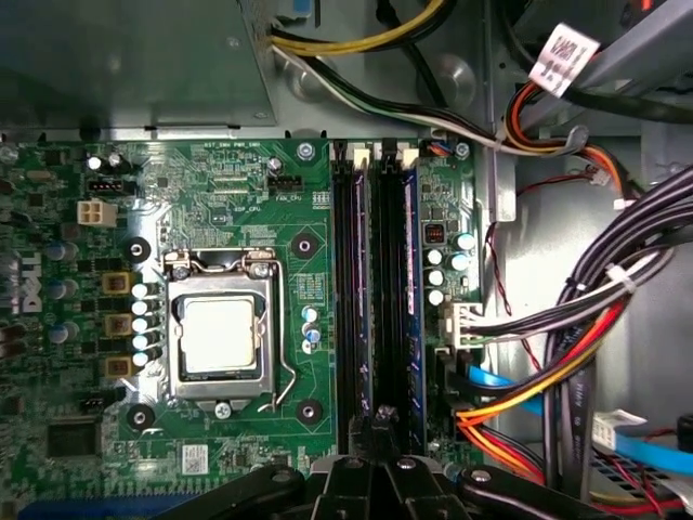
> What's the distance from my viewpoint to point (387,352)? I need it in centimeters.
~19.5 centimeters.
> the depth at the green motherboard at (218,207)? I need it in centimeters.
~19.5 centimeters.
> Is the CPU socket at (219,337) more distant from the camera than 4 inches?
Yes.
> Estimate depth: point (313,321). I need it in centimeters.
~19.4 centimeters.
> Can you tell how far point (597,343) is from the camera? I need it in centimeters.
~14.9 centimeters.
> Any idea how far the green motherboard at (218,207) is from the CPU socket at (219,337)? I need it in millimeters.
~58 millimeters.
